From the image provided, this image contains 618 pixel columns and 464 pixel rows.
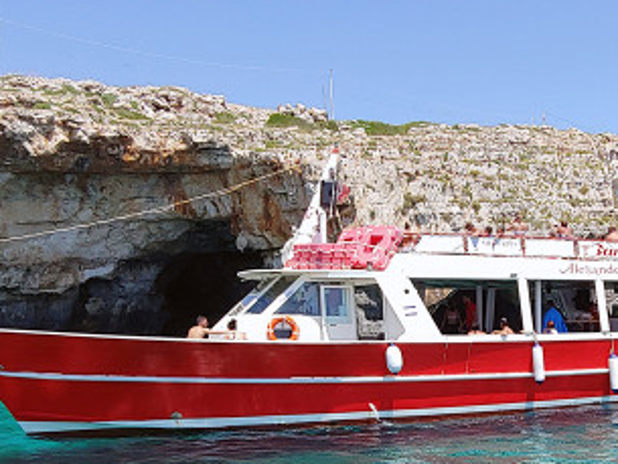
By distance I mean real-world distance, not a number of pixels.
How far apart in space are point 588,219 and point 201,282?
56.0ft

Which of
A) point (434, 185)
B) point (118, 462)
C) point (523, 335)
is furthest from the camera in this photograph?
point (434, 185)

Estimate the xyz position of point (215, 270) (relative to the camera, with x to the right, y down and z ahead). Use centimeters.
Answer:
(-407, 170, 3859)

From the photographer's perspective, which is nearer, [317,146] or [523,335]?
[523,335]

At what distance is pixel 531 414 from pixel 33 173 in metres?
19.3

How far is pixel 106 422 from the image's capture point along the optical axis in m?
13.7

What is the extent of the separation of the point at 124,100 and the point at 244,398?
859 inches

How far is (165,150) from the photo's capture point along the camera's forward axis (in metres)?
29.0

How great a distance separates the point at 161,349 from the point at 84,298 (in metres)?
22.0

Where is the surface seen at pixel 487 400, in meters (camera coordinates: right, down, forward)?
(3.37, 3.18, 16.25)

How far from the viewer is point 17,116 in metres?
27.5

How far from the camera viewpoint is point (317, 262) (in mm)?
15885

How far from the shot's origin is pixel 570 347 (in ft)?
56.0

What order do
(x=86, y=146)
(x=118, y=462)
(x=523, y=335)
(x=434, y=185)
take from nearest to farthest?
(x=118, y=462) → (x=523, y=335) → (x=86, y=146) → (x=434, y=185)

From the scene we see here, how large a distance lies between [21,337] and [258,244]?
18.3m

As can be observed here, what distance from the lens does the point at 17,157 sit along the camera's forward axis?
91.6ft

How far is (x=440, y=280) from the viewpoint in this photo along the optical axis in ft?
55.6

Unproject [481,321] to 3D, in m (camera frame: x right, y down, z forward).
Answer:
(3.55, 1.84, 17.76)

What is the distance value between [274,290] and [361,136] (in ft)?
70.9

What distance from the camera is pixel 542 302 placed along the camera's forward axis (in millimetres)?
18023

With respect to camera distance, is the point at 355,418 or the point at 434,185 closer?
the point at 355,418

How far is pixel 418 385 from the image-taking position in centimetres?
1549
